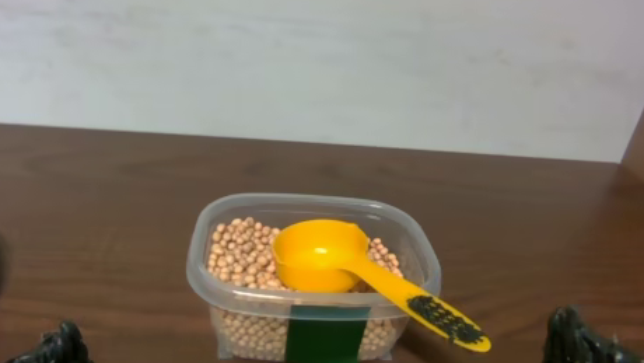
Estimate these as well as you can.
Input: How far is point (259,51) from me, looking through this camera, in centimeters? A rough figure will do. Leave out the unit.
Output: 56
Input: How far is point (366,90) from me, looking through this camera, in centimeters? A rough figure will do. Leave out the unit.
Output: 60
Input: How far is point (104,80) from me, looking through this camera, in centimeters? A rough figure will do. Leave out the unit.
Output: 56
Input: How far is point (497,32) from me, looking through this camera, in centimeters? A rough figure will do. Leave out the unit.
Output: 59
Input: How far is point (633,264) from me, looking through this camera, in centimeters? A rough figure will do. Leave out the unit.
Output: 47
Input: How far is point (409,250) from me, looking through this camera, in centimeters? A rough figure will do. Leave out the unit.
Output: 32
